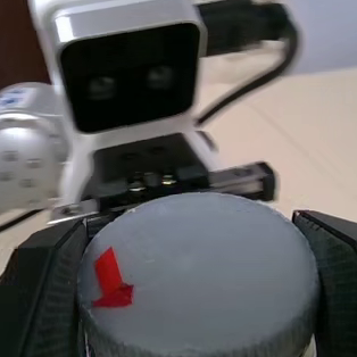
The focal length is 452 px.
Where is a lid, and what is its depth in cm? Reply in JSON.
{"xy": [191, 284], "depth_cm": 8.3}
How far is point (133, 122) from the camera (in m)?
0.153
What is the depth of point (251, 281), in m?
0.083
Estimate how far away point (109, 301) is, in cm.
8.1
